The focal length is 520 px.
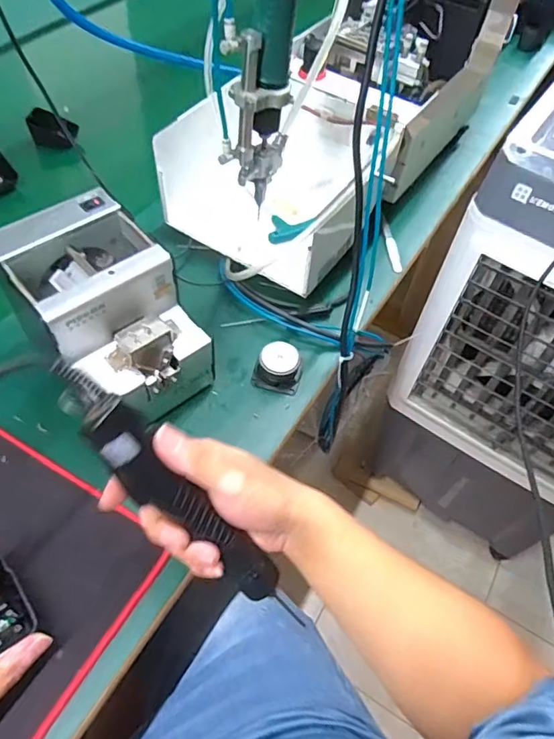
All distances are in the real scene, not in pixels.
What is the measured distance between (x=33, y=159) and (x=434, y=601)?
82.1 centimetres

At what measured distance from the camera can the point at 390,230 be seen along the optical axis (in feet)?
2.38

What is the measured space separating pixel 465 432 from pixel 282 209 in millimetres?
531

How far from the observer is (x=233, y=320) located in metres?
0.63

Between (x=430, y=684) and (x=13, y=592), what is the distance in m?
0.32

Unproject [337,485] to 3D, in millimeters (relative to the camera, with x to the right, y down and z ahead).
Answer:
(146, 280, 1260)

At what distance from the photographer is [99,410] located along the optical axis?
34.2 centimetres

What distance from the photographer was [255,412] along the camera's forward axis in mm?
559

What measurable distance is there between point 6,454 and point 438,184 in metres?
0.70

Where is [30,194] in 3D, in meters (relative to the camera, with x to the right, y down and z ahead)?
(-0.391, -0.278, 0.830)

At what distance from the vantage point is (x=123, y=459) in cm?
34.5

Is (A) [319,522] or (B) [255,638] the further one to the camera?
(B) [255,638]

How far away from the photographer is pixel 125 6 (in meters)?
1.06

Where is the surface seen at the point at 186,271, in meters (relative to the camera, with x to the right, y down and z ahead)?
(-0.112, -0.122, 0.652)

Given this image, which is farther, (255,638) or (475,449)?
(475,449)

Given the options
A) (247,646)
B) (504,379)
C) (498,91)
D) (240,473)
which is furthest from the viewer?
(498,91)

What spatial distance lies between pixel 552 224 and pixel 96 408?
1.778 ft

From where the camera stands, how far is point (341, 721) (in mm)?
503

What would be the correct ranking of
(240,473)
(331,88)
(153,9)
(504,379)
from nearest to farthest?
1. (240,473)
2. (331,88)
3. (504,379)
4. (153,9)

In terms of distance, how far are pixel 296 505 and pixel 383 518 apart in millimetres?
858

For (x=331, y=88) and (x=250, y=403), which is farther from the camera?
(x=331, y=88)

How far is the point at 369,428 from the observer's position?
136.6 centimetres

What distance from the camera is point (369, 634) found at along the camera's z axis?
1.314ft
